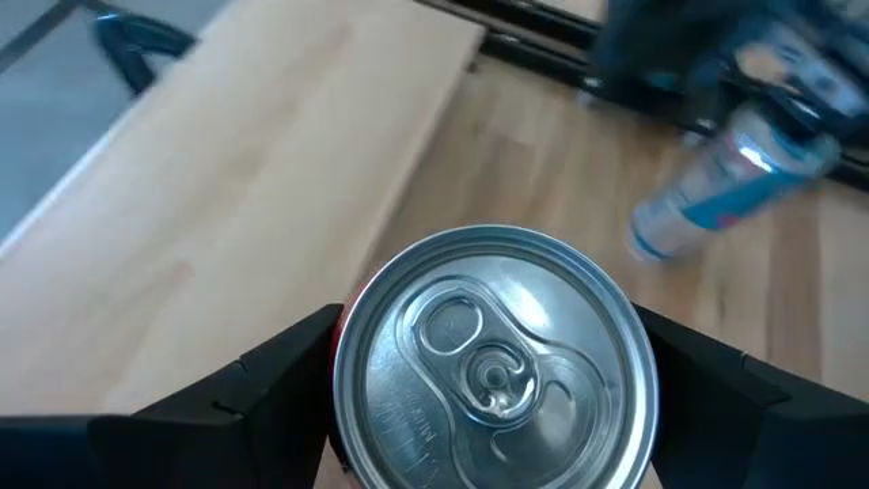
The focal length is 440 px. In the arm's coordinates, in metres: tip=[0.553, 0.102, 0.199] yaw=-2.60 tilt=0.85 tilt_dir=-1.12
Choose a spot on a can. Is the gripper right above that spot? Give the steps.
Can: pixel (496, 379)
Spot straight below the gripper: (478, 324)
Error right in the picture ≈ -0.002 m
Error up in the picture ≈ -0.019 m
Picture right, in the arm's axes = (cos(yaw), sin(yaw)) = (cos(-2.60), sin(-2.60)) = (-0.857, -0.516)
Picture up, in the arm's axes = (-sin(yaw), cos(yaw)) = (0.516, -0.857)
Move = error right × picture right + error up × picture up = -0.002 × (-0.857, -0.516) + (-0.019) × (0.516, -0.857) = (-0.008, 0.017) m
Goal = tip + move = (0.553, 0.102) + (-0.008, 0.017) = (0.545, 0.119) m
Length of the move = √((-0.008)² + 0.017²) = 0.019 m
Lined up (within 0.02 m)? 0.019 < 0.02, so yes
